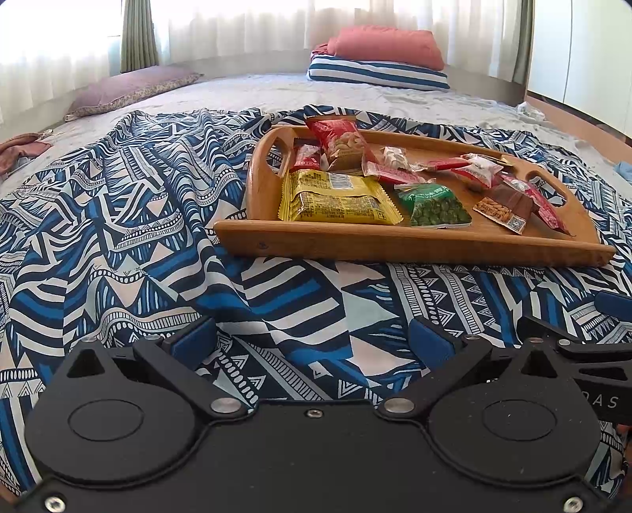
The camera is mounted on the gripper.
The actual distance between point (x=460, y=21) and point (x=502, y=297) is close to 174 centimetres.
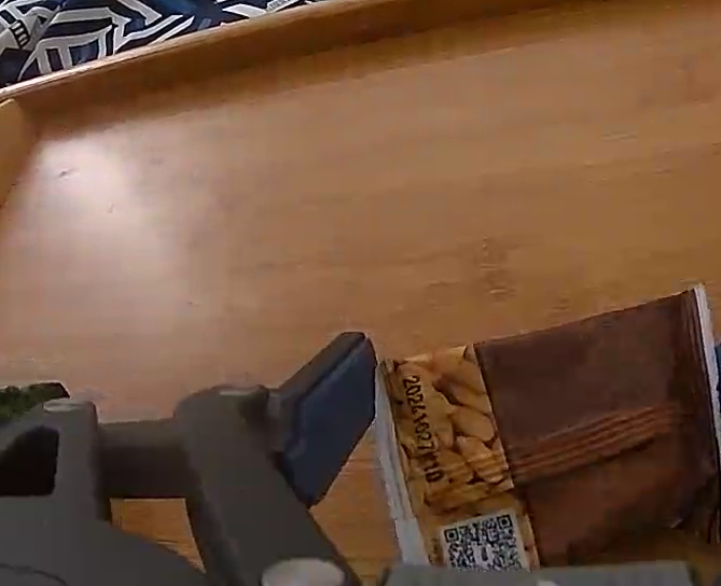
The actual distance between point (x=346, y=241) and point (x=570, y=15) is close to 11 centimetres.
